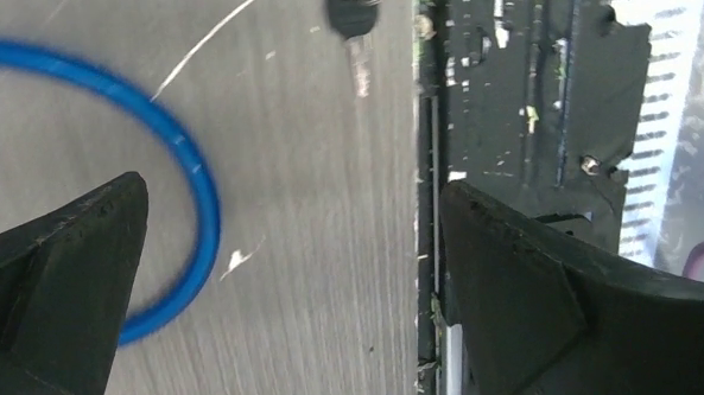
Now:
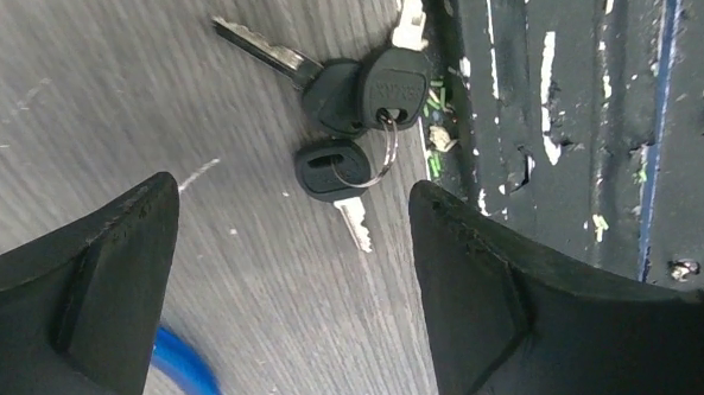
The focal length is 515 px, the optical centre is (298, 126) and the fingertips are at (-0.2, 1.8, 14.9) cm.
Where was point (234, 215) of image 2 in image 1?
[273, 40]
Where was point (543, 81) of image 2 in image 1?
out of view
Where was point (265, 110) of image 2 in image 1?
out of view
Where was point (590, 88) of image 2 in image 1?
out of view
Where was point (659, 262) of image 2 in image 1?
[573, 155]
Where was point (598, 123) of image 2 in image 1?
[533, 20]
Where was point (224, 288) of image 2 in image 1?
[250, 111]
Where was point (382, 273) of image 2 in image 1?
[370, 126]
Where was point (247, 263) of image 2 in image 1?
[273, 90]
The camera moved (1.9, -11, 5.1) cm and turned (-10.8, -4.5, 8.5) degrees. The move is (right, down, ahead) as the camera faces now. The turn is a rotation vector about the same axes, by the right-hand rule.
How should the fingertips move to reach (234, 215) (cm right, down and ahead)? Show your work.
Match in image 1: (273, 40)
Lens distortion: small
Corrected for the turn = (273, 40) rotated by (10.8, 4.5, -8.5) degrees = (293, -62)
Parallax in y = -62 − 215 = -277 px
Pixels from centre = -62 − 126 = -188 px
Depth = (focal length × move down − pixels from centre × move ahead) / parallax = (515 × (-11) − (-188) × 5.1) / (-277) = (-5665 − (-958.8)) / (-277) = -4706.2 / (-277) = 17.0 cm
Right of the camera = (x − centre x) × depth / focal length = (234 − 298) × 17.0 / 515 = -2.1 cm
Down from the camera = (y − centre y) × depth / focal length = (215 − 126) × 17.0 / 515 = 2.9 cm
Offset = (right, down, depth) − fingertips = (-2.1, 2.9, 17.0) − (-0.2, 1.8, 14.9) = (-1.9, 1.1, 2.1) cm
Between the fingers? no
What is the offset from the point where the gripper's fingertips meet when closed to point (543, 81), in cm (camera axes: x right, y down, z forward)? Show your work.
Match in image 1: out of view, so can't triangulate
Depth by eye ≈ 15.3 cm
Right of the camera = (x − centre x) × depth / focal length = (543 − 298) × 15.3 / 515 = 7.3 cm
Down from the camera = (y − centre y) × depth / focal length = (81 − 126) × 15.3 / 515 = -1.3 cm
Offset = (right, down, depth) − fingertips = (7.3, -1.3, 15.3) − (-0.2, 1.8, 14.9) = (7.5, -3.1, 0.4) cm
Between the fingers? no
